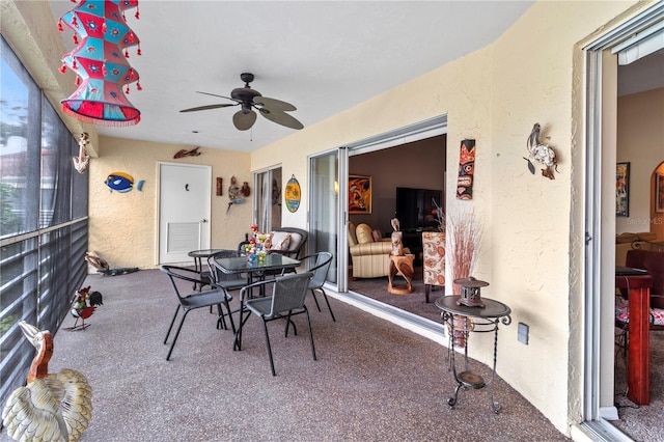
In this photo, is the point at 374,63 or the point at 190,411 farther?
the point at 374,63

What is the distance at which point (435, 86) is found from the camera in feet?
9.67

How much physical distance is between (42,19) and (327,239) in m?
3.63

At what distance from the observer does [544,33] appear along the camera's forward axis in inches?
75.5

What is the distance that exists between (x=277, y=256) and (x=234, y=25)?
7.26ft

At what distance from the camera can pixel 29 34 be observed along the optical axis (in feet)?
5.81

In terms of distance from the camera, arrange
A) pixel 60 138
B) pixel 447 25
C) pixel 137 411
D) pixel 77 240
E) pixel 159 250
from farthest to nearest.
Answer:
1. pixel 159 250
2. pixel 77 240
3. pixel 60 138
4. pixel 447 25
5. pixel 137 411

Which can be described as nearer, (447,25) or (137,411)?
(137,411)

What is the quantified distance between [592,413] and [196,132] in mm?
5904

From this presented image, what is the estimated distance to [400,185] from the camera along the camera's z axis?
281 inches

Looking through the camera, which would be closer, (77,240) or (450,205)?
(450,205)

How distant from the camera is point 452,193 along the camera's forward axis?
9.18 feet

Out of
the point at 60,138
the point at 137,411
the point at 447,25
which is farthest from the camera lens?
the point at 60,138

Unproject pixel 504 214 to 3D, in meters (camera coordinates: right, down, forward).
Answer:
(1.23, -0.05, 2.27)

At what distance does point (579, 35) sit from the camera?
1.67 meters

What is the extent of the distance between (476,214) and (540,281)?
0.78m

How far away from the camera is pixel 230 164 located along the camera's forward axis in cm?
711

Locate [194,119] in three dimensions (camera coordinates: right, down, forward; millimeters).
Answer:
(-2039, -1500, 4715)

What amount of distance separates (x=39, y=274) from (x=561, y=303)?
3.72 metres

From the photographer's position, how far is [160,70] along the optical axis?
3045 mm

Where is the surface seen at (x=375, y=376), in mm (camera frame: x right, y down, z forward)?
(310, 1118, 2291)

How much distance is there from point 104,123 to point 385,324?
2918mm

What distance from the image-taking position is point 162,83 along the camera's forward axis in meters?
3.36
